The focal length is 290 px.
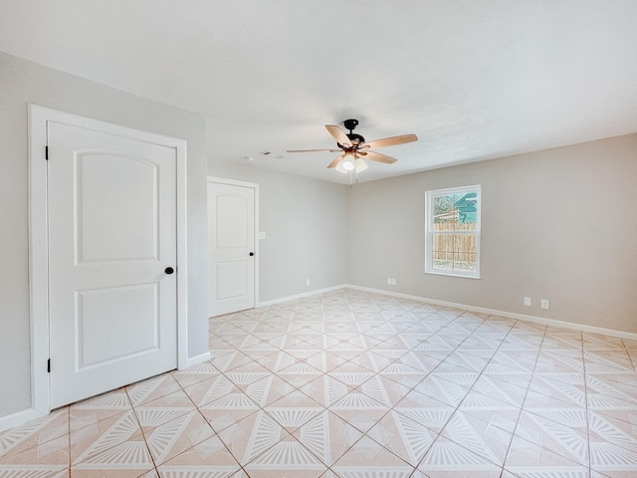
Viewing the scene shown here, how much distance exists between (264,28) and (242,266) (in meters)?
3.54

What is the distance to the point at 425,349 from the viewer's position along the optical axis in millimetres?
3090

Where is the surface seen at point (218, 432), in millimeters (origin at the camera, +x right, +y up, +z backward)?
(-632, -1223, -1805)

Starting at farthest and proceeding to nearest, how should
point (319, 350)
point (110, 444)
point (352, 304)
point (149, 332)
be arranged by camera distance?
point (352, 304), point (319, 350), point (149, 332), point (110, 444)

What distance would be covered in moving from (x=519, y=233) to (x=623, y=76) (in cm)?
239

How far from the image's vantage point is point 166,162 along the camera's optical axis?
2496 mm

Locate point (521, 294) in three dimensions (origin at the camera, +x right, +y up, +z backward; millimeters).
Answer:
(2898, -790, -4086)

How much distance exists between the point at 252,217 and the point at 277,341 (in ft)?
7.07

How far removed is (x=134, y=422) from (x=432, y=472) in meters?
1.86

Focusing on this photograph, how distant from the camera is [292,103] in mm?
2492

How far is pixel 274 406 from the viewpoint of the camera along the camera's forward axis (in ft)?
6.77

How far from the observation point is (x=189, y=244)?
8.73 ft

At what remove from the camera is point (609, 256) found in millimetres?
3424

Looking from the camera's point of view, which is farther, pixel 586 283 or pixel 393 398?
pixel 586 283

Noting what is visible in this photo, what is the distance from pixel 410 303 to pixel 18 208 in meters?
4.97

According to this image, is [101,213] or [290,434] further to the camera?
[101,213]

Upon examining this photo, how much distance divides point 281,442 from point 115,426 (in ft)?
3.62

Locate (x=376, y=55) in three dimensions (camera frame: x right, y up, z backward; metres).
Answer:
(0.37, 1.18, -1.83)

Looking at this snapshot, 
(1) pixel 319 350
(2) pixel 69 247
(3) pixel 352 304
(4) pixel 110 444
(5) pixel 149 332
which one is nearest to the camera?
(4) pixel 110 444

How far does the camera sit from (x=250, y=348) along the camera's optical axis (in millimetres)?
3125

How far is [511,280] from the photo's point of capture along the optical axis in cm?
418

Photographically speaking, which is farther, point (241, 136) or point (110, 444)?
point (241, 136)

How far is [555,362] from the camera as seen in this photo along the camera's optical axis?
2.74 metres
